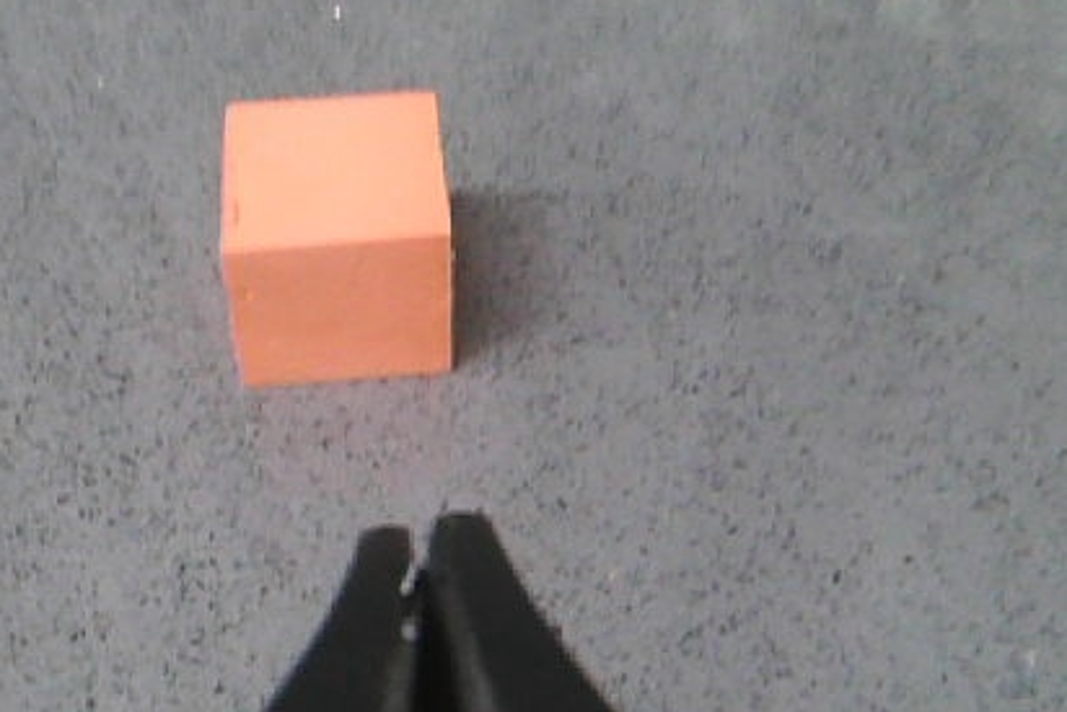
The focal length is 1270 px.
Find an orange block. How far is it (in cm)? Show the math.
Position in the image: (335, 182)
Edge pixels: (326, 96), (345, 377)
Apparent size = √((345 - 326)² + (377 - 96)²) = 282 px
True size ≈ 8.1 cm
Depth = focal length × true size / apparent size = 1270 × 8.1 / 282 = 36.5 cm
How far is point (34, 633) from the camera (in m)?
0.32
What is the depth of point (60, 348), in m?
0.38
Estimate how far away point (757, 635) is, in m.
0.32
